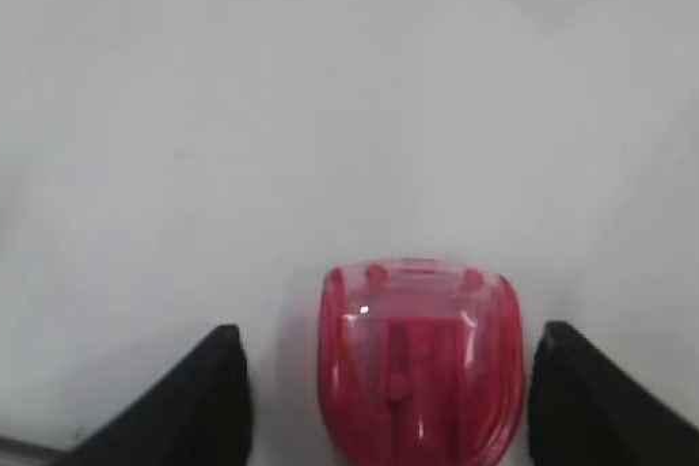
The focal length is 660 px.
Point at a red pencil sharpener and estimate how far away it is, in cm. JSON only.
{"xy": [418, 379], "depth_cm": 11.8}
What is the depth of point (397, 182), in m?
0.144
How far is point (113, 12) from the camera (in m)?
0.144
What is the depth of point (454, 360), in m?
0.119
